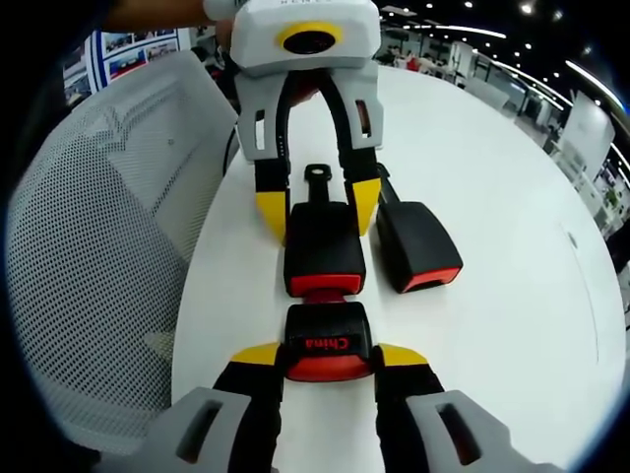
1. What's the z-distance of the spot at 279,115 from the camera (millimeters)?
The depth is 119 millimeters.
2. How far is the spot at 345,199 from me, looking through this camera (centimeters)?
Depth: 20.6 centimeters.
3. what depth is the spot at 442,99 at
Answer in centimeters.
Approximately 55.0 centimeters.
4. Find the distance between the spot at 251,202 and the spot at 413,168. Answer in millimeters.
Close to 207 millimeters.
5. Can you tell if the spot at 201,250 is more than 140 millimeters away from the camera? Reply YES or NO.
YES
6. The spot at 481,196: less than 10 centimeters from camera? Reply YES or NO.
NO
